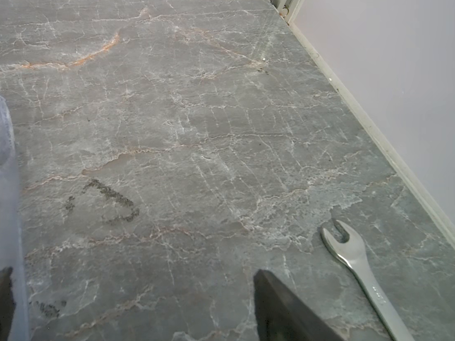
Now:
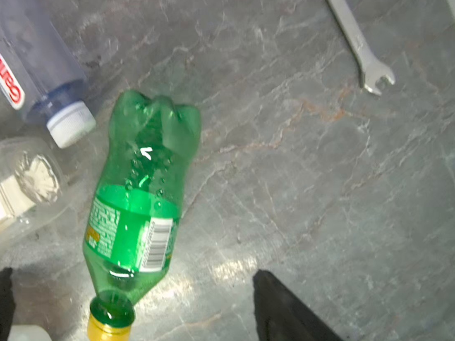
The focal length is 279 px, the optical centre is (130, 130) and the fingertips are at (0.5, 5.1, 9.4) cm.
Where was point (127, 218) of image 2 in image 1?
out of view
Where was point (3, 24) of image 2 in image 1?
out of view
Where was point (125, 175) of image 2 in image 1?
out of view
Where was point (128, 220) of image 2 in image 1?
out of view
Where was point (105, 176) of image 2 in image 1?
out of view
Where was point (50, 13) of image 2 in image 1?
[27, 216]
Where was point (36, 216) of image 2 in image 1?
out of view
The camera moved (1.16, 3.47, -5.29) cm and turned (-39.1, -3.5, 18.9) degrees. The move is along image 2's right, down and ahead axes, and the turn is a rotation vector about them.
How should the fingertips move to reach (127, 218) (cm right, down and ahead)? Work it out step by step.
Match in image 1: out of view, so can't triangulate
Depth by eye ≈ 16.8 cm
Right of the camera ≈ -0.1 cm
Down from the camera ≈ 4.9 cm
Offset = (right, down, depth) − fingertips = (-0.1, 4.9, 16.8) − (0.5, 5.1, 9.4) = (-0.6, -0.2, 7.4) cm
Between the fingers? no
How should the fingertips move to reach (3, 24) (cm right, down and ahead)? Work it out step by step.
Match in image 1: out of view, so can't triangulate
Depth by eye ≈ 18.7 cm
Right of the camera ≈ -8.6 cm
Down from the camera ≈ -6.6 cm
Offset = (right, down, depth) − fingertips = (-8.6, -6.6, 18.7) − (0.5, 5.1, 9.4) = (-9.1, -11.7, 9.3) cm
Between the fingers? no
